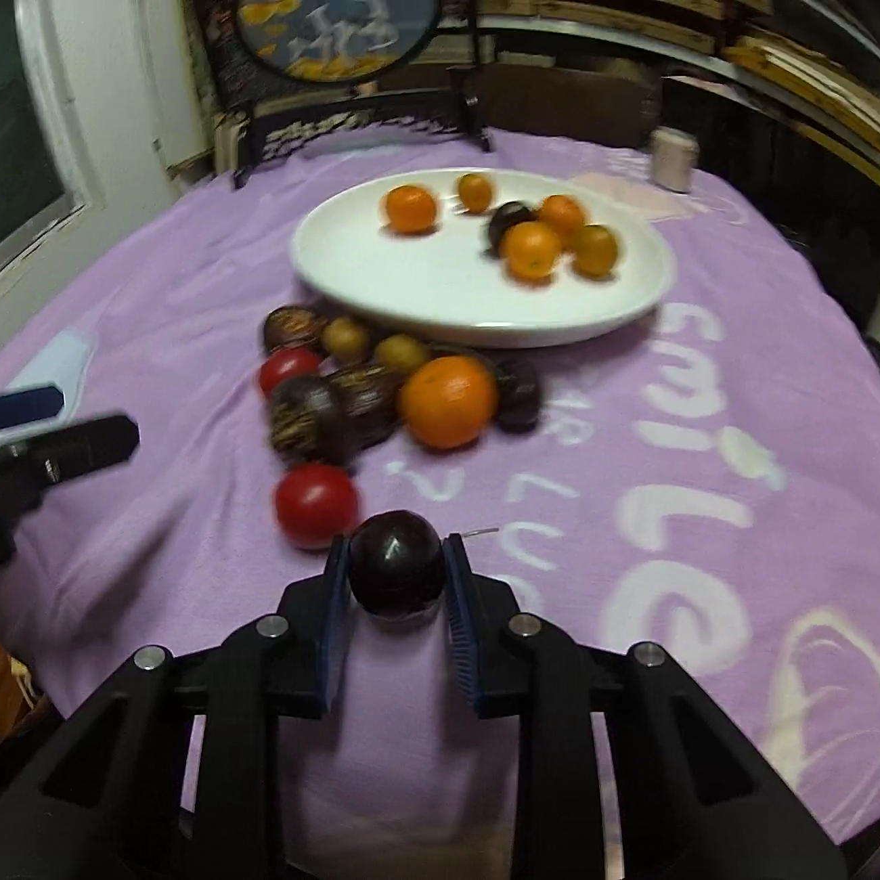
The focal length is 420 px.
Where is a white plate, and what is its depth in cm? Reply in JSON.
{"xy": [437, 286], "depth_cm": 24.5}
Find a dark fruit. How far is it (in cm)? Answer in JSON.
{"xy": [396, 557], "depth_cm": 10.5}
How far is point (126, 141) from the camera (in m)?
0.888
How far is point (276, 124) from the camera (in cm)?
48.7
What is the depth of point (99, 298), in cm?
32.0
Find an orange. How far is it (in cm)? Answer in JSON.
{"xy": [448, 401], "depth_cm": 16.0}
